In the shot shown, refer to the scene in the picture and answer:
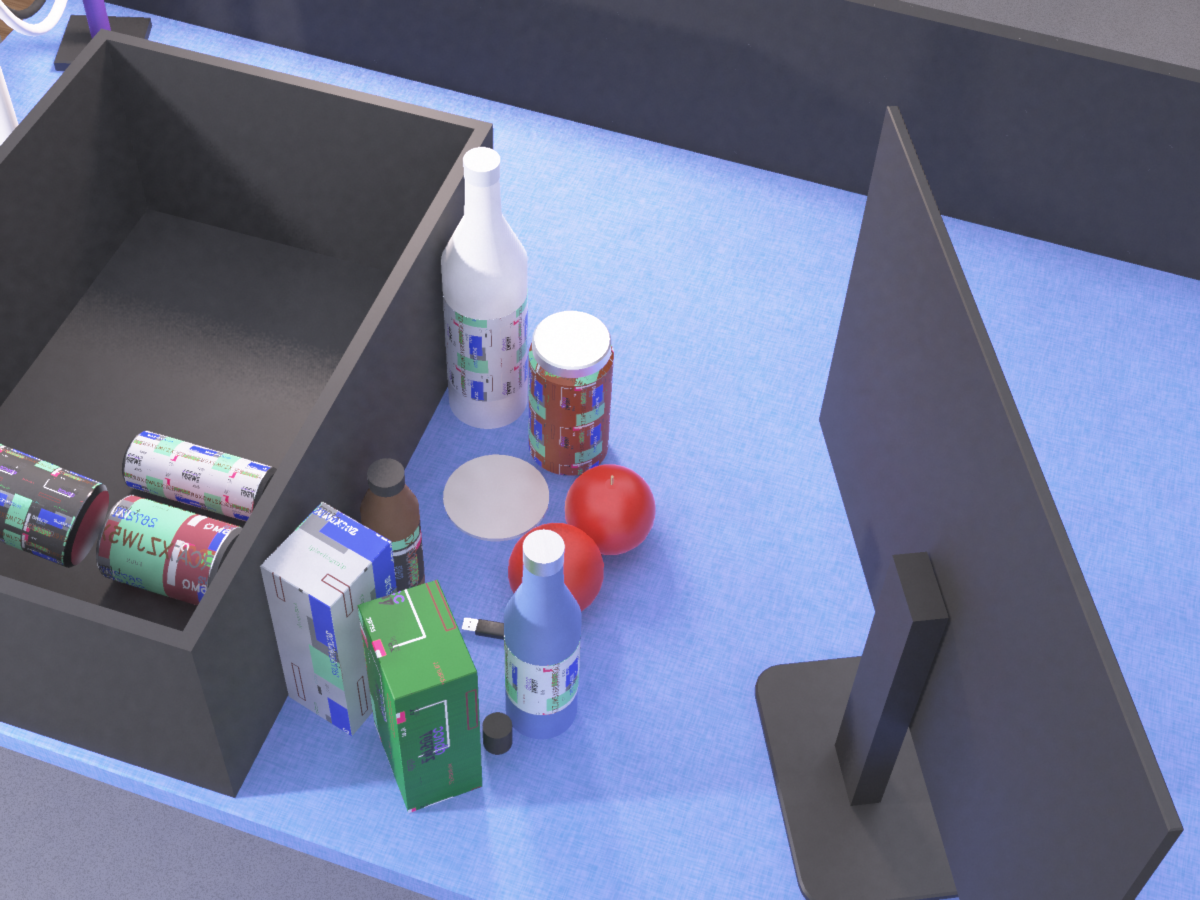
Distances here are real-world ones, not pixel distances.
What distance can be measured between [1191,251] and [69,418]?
1138 mm

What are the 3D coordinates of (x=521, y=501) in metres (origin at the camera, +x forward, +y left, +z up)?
(1.486, 0.072, -0.047)

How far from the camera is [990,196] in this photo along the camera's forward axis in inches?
67.55

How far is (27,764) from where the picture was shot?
2.070 meters

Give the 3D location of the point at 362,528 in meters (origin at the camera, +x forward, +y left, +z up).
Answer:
(1.230, 0.180, -0.060)

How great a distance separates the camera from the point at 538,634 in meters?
1.223

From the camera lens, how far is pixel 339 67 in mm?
1878

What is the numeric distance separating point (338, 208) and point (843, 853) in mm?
798

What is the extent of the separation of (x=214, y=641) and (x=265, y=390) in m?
0.447

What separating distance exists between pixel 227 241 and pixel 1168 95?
0.950 meters

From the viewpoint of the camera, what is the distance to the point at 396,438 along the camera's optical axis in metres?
1.458

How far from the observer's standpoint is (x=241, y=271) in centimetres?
166.1

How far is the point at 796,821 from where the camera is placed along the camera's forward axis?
4.227 feet

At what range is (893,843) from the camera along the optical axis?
1279 millimetres

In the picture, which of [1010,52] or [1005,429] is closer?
[1005,429]

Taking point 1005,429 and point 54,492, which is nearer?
point 1005,429

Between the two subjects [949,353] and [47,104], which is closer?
[949,353]
